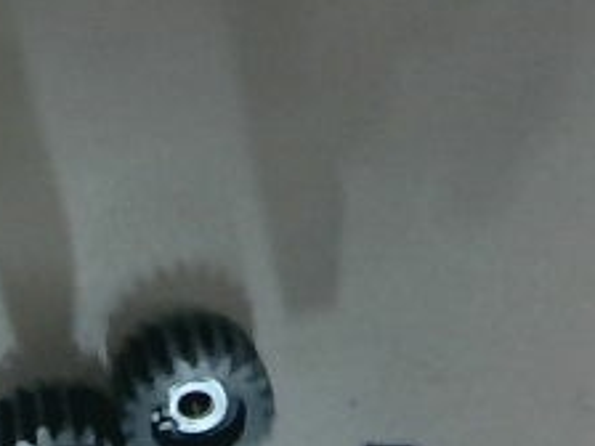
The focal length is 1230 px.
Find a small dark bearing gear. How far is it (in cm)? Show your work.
Position in the image: (192, 380)
Opposite edges: (122, 411), (269, 385)
Apparent size = √((269 - 122)² + (411 - 385)²) = 149 px
Actual size ≈ 2.1 cm
Depth = focal length · actual size / apparent size = 1230 · 2.1 / 149 = 17.3 cm
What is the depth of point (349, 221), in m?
0.170
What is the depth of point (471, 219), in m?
0.173
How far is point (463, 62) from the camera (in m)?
0.163
